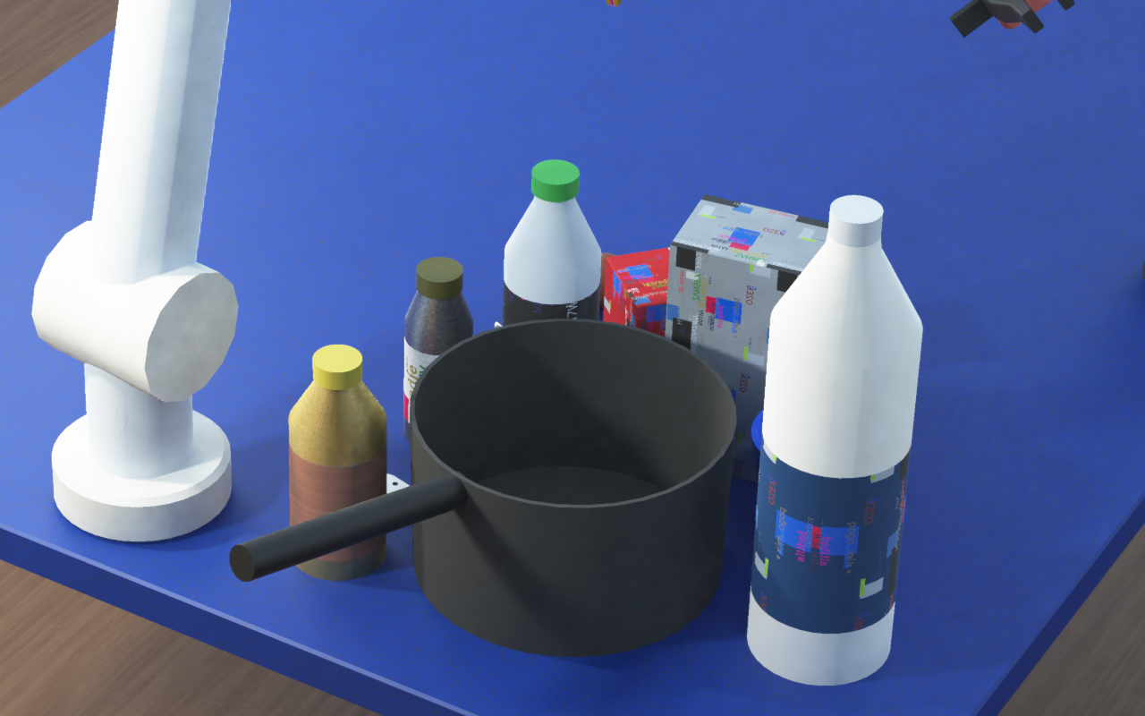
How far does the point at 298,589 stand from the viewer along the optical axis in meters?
2.304

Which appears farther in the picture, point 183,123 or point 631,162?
point 631,162

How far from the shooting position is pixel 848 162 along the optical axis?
2743 millimetres

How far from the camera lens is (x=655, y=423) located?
2374mm

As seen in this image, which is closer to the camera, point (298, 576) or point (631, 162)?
point (298, 576)

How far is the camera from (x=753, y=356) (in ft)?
7.734

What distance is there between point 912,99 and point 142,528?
783 millimetres

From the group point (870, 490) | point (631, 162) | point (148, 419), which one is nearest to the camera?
point (870, 490)

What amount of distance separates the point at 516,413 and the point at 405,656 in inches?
8.06

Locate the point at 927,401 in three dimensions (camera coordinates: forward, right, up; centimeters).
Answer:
(249.2, 23.7, -2.9)

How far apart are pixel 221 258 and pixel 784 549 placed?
584 mm

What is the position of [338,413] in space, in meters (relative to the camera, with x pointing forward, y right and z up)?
(2.253, -0.141, -0.034)

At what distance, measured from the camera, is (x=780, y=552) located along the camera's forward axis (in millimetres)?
2201

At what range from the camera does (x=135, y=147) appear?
2.225 m

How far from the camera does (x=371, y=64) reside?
283.8 cm

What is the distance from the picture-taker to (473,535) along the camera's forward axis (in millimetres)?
2226

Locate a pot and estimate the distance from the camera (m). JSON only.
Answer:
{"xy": [553, 447], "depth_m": 2.403}

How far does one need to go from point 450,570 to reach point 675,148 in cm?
58.8
